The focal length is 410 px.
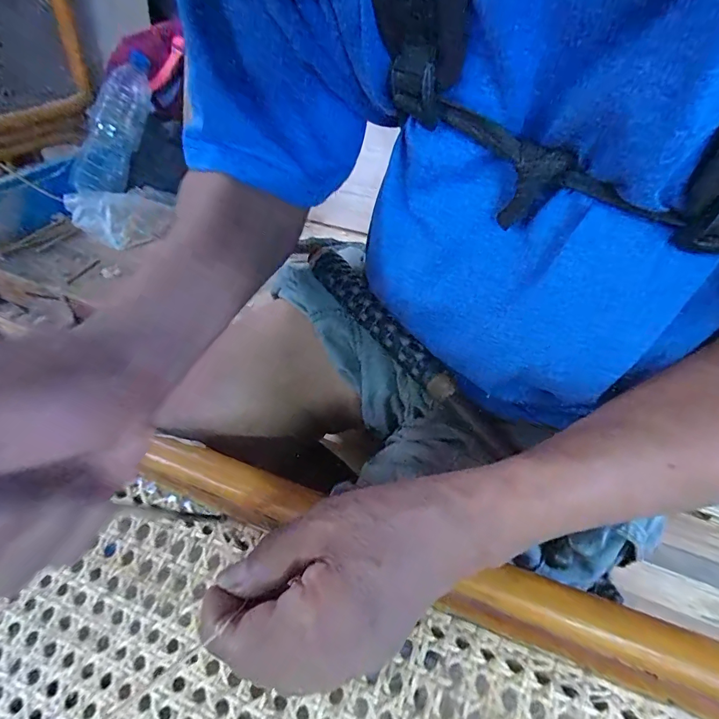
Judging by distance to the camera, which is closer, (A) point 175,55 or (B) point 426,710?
(B) point 426,710

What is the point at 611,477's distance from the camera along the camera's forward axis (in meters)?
0.193

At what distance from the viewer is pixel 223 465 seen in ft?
0.886

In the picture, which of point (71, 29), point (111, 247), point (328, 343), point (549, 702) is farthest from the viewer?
point (71, 29)

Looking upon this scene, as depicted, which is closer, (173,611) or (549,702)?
(549,702)

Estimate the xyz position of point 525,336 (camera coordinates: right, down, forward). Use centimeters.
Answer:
(9.8, -1.4, 24.2)

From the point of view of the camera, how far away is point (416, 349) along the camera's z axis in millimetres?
310

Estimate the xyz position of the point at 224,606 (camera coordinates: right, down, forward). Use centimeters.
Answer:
(-5.9, 10.8, 17.9)

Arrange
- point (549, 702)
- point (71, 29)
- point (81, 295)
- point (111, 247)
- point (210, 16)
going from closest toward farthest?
point (549, 702) < point (210, 16) < point (81, 295) < point (111, 247) < point (71, 29)

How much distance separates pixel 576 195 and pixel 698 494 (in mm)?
157

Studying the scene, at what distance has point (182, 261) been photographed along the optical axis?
21.9cm

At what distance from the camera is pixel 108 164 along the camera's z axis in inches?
27.78

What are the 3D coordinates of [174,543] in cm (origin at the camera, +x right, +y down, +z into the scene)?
(-11.2, 11.1, 24.7)

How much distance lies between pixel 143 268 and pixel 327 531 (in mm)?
153

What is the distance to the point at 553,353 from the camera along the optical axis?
23.9 cm

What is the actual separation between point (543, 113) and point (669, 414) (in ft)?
0.518

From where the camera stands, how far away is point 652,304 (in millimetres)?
210

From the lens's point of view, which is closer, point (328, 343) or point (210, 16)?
point (210, 16)

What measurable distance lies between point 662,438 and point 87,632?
0.314 m

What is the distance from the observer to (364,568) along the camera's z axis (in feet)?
0.549

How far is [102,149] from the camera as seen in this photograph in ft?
2.316

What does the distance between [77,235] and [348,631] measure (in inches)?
30.07

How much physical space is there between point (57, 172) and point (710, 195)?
2.718 feet
